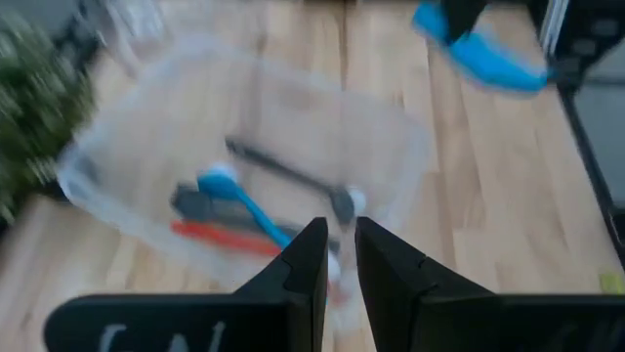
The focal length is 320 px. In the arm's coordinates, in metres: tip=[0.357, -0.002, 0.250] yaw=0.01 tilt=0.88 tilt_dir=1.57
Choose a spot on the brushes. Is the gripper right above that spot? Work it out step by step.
Brushes: pixel (244, 211)
Going straight down, the gripper lands at: (321, 321)
Offset right in the picture ≈ -0.091 m
Offset up in the picture ≈ 0.119 m
Picture right, in the arm's axes = (cos(yaw), sin(yaw)) = (cos(0.01), sin(0.01)) = (1.000, 0.010)
Picture up, in the arm's axes = (-sin(yaw), cos(yaw)) = (-0.010, 1.000)
Move = offset right * picture right + offset up * picture up = -0.091 * (1.000, 0.010) + 0.119 * (-0.010, 1.000) = (-0.092, 0.118) m
New position = tip + move = (0.357, -0.002) + (-0.092, 0.118) = (0.265, 0.116) m
Distance to move = sqrt((-0.092)^2 + 0.118^2) = 0.150 m
Lined up (within 0.02 m)? 0.150 >= 0.02, so no
